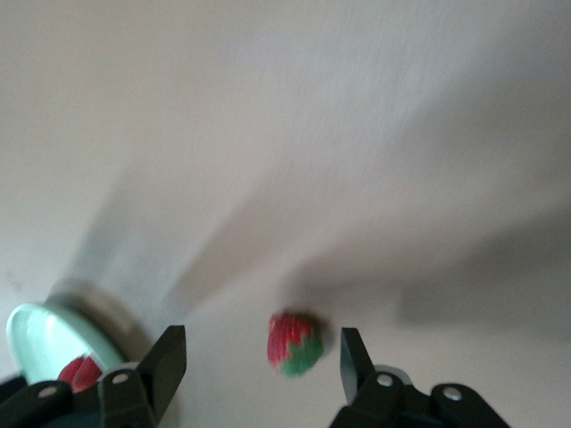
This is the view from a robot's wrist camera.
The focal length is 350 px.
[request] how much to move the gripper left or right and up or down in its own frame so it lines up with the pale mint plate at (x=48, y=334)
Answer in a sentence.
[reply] Aligning the claw with the pale mint plate at (x=48, y=334) in the end effector's frame takes 247 mm left and 94 mm down.
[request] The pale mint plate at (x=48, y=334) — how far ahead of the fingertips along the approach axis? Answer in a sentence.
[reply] The forward offset of the pale mint plate at (x=48, y=334) from the gripper's fingertips along the gripper's pointing direction is 200 mm.
